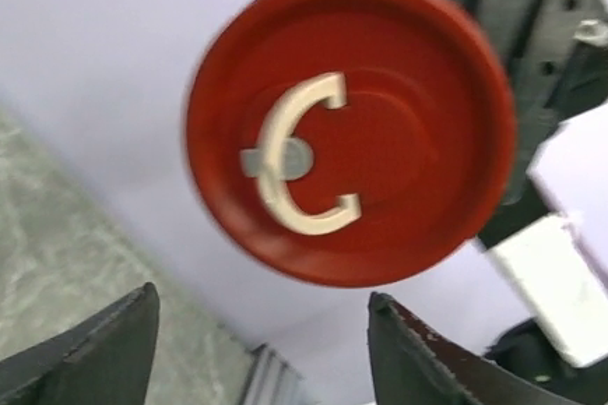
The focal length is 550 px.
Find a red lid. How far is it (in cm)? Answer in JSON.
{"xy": [355, 62], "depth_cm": 17.6}
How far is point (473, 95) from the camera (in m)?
0.174
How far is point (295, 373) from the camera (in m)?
0.922
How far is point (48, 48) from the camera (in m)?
0.777
